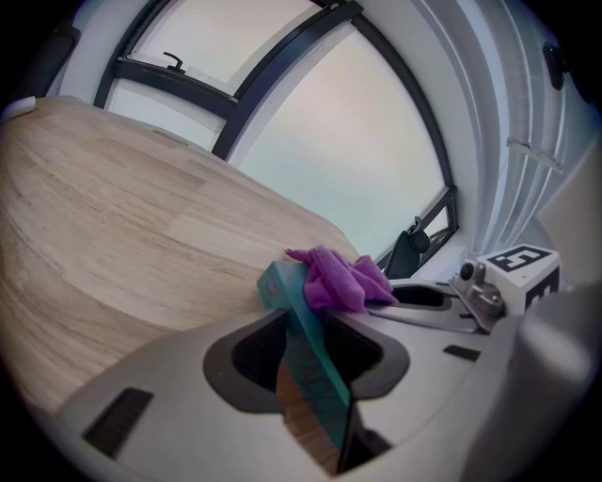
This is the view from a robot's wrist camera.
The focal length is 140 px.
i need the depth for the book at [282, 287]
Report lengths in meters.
roughly 0.117 meters
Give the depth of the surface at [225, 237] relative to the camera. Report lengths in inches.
roughly 6.2 inches
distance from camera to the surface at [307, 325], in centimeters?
roughly 10.6 centimeters
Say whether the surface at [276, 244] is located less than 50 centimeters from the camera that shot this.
yes
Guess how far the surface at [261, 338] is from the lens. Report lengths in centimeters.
roughly 6.8 centimeters
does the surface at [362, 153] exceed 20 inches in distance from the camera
yes
